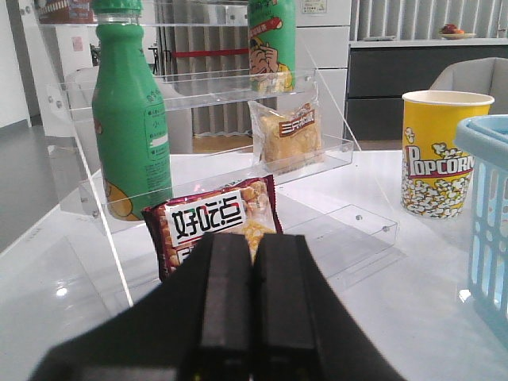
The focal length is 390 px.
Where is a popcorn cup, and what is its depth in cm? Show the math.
Pixel: (440, 155)
Opposite edges: (441, 217), (448, 90)
Apparent span = √((448 − 441)² + (217 − 90)²) = 127 px
True span ≈ 19.6 cm
Distance = focal length × true span / apparent span = 390 × 19.6 / 127 = 60.2 cm
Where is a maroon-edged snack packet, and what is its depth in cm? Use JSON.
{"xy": [214, 223], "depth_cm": 36.9}
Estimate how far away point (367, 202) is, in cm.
65.7
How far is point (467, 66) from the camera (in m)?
1.600
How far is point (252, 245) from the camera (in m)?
0.394
